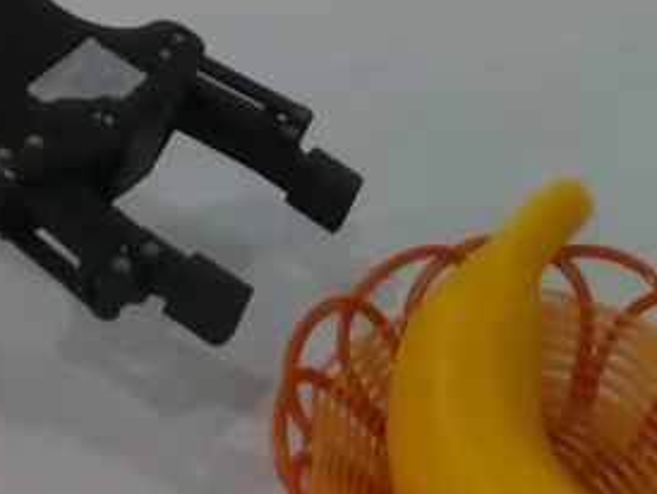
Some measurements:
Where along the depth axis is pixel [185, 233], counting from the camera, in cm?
Its depth is about 50 cm.
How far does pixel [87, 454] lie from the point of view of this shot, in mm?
Depth: 409 mm.
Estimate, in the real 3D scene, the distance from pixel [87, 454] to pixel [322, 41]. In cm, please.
It comes to 26 cm.
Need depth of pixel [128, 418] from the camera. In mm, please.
I'd say 421 mm.
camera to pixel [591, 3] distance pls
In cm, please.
About 63 cm from the camera.
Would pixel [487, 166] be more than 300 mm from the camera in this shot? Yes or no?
Yes.
